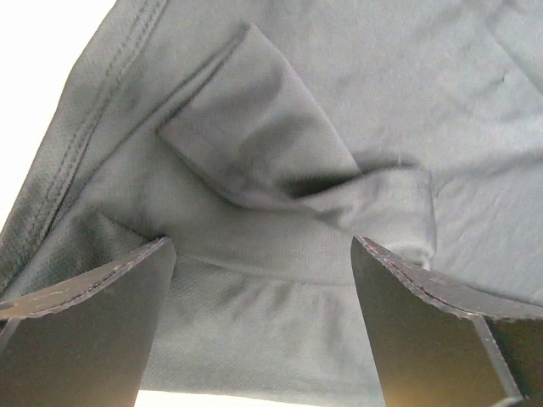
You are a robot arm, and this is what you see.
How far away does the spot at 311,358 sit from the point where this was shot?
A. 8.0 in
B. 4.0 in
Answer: A.
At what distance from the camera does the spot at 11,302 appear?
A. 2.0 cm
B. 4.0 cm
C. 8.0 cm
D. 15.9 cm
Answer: C.
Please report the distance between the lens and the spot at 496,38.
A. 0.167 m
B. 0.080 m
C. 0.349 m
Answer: A.
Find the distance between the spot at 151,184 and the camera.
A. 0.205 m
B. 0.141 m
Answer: B.
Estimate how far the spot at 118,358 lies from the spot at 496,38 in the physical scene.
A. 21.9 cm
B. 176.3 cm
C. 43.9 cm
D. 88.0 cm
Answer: A.
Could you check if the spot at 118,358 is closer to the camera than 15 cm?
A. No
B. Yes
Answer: B.
